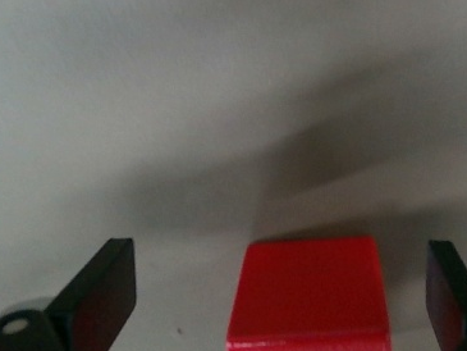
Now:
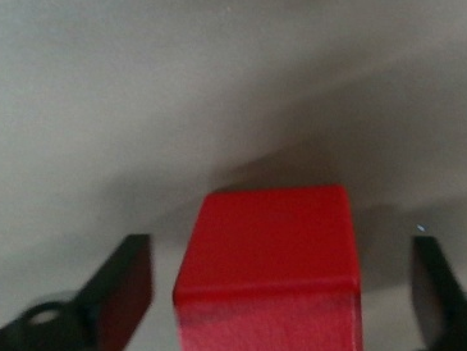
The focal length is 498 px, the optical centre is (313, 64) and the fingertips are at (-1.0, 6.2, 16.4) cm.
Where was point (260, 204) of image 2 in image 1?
[297, 253]
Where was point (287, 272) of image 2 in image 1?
[325, 323]
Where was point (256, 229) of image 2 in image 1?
[295, 280]
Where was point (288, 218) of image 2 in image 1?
[323, 268]
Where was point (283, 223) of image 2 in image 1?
[319, 273]
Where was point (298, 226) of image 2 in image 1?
[333, 276]
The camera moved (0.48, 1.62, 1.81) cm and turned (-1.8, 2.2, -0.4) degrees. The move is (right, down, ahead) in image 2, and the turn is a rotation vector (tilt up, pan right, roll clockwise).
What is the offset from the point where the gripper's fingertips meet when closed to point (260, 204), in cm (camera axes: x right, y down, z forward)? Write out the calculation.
Match in image 1: (297, 253)
Lens distortion: small
Corrected for the turn = (297, 253) rotated by (1.8, -2.2, 0.4) degrees = (277, 235)
Shift in y = 235 − 204 = 31 px
Pixels from centre = 235 − 64 = 171 px
Depth = (focal length × move down − pixels from centre × move ahead) ÷ shift = (498 × 1.62 − 171 × 1.81) ÷ 31 = (806.76 − 309.51) ÷ 31 = 497.25 ÷ 31 = 16.0 cm
Right of the camera = (x − centre x) × depth ÷ focal length = (260 − 313) × 16.0 ÷ 498 = -1.7 cm
Down from the camera = (y − centre y) × depth ÷ focal length = (204 − 64) × 16.0 ÷ 498 = 4.5 cm
From the fingertips = (right, down, depth) − fingertips = (-1.7, 4.5, 16.0) − (-1.0, 6.2, 16.4) = (-0.7, -1.7, -0.4) cm
Between the fingers? maybe
